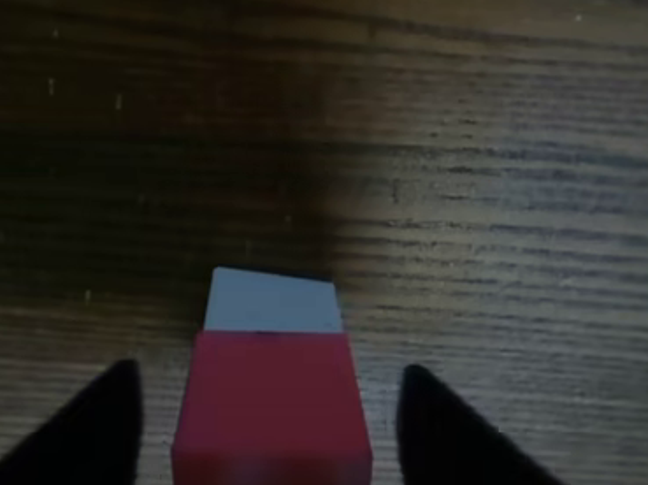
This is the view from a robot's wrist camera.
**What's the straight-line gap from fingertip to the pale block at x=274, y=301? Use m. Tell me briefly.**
0.020 metres, roughly.

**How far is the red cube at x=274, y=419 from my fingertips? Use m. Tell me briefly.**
roughly 0.020 metres

